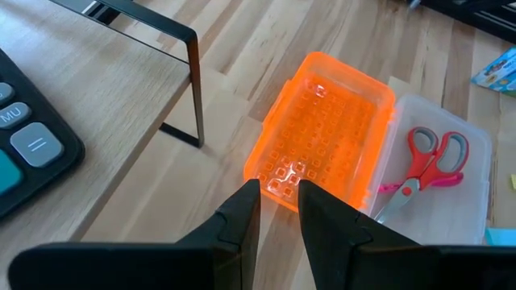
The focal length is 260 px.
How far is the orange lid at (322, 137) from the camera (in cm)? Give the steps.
Real span ≈ 14.4 cm
Edges: (268, 114), (376, 161)
Span in the image = √((376 − 268)² + (161 − 114)²) = 118 px
Depth = focal length × real span ÷ span in the image = 260 × 14.4 ÷ 118 = 31.7 cm
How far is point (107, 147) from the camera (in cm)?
15.6
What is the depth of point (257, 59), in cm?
39.0
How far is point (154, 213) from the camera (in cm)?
28.6
